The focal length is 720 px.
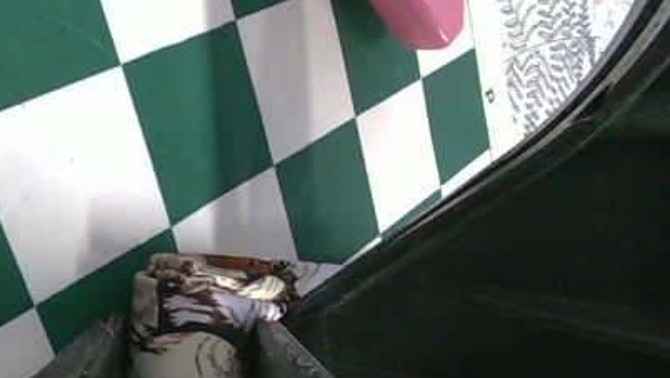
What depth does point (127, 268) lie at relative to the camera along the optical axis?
147mm

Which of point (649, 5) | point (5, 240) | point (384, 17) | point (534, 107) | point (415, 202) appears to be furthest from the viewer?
point (534, 107)

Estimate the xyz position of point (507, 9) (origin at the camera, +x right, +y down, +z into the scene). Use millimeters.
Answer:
(62, -66, 288)

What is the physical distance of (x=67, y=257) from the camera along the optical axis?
0.135 metres

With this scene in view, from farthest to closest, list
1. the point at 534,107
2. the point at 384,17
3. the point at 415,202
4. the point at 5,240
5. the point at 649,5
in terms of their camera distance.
the point at 534,107 > the point at 415,202 > the point at 384,17 > the point at 649,5 > the point at 5,240

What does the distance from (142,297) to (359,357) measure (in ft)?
0.159

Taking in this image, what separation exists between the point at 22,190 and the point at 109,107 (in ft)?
0.086

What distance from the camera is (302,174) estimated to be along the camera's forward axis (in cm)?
19.3

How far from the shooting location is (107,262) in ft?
0.470

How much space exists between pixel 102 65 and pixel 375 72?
0.096 m

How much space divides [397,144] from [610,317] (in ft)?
0.342

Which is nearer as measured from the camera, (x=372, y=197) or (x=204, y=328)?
(x=204, y=328)

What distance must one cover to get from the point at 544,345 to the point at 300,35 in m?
0.097

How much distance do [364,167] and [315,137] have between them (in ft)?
0.079

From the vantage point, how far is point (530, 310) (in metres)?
0.139

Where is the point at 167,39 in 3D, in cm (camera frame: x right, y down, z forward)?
(-3.7, -3.3, 15.5)

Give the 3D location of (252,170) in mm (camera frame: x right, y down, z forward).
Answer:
(-21, -4, 178)

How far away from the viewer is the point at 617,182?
0.135 meters

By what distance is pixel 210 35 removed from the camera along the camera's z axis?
166mm

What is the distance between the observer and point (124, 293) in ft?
0.481

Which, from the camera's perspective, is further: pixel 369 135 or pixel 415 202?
pixel 415 202

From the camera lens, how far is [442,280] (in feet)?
0.477

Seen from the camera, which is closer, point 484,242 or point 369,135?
point 484,242
